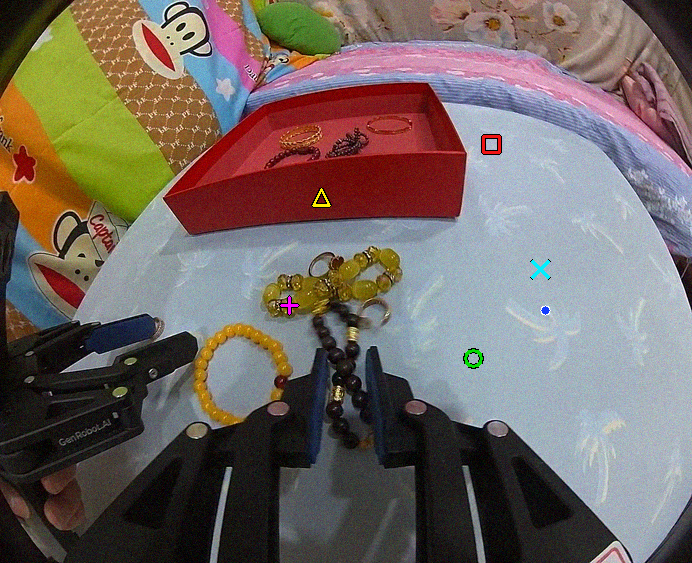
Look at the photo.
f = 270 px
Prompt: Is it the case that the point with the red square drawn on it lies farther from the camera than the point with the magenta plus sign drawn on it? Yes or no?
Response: yes

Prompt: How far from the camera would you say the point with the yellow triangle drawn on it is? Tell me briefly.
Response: Roughly 7 inches from the viewpoint.

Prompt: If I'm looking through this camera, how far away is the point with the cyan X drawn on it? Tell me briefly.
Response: Around 5 inches.

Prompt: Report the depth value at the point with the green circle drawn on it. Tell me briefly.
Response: Maybe 5 inches.

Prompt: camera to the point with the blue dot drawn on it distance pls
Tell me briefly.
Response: It's roughly 5 inches from the lens.

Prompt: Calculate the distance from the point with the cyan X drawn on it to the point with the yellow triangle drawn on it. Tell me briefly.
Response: Straight line: 6 inches.

